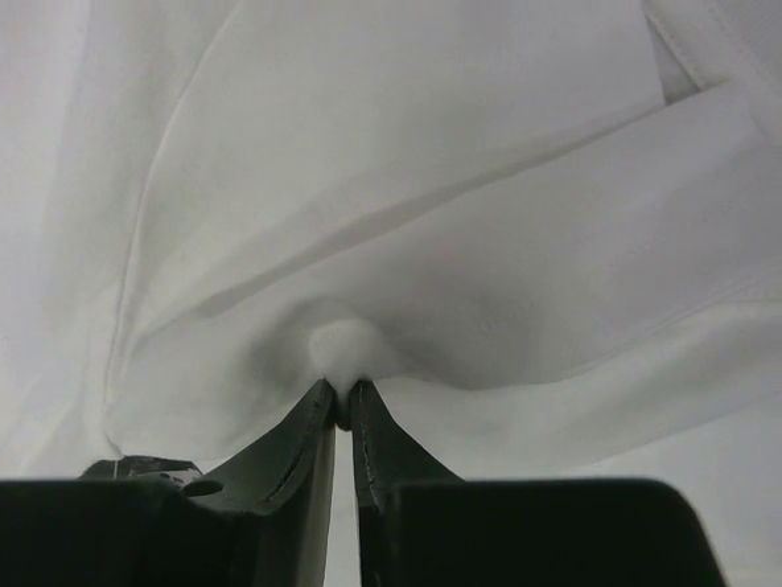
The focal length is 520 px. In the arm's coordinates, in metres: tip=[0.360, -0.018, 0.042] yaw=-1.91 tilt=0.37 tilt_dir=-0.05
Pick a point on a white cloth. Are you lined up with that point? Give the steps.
White cloth: at (348, 345)
Going straight down, the gripper lands at: (348, 365)
Offset right in the image ~ 0.000 m
Offset up in the image ~ 0.007 m
Image right, in the arm's axes = (cos(yaw), sin(yaw)) = (cos(-1.91), sin(-1.91)) = (-0.333, -0.943)
Image up, in the arm's axes = (-sin(yaw), cos(yaw)) = (0.943, -0.333)
Move = offset right * image right + offset up * image up = 0.000 * (-0.333, -0.943) + 0.007 * (0.943, -0.333) = (0.007, -0.002) m
New position = tip + move = (0.360, -0.018) + (0.007, -0.002) = (0.367, -0.020) m
Length of the move = sqrt(0.007**2 + (-0.002)**2) = 0.007 m
Lined up (within 0.02 m)? 0.007 < 0.02, so yes
